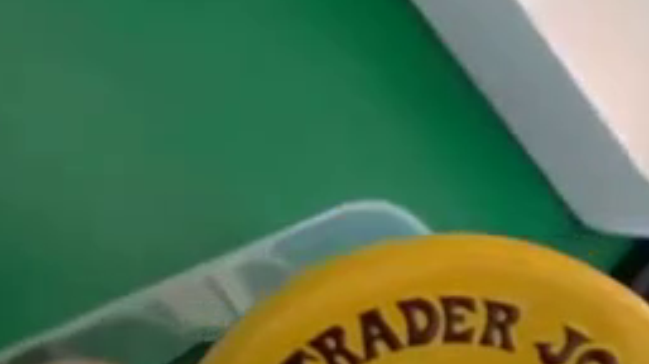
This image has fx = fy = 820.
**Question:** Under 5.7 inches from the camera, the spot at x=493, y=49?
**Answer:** no

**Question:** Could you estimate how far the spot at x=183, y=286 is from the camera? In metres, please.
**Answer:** 0.27 metres

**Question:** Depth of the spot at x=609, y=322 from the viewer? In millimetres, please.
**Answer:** 66 millimetres

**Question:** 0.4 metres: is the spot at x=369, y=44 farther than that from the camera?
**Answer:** no

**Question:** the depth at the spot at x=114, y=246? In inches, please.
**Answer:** 11 inches

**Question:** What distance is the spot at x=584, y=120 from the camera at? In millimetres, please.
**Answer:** 292 millimetres

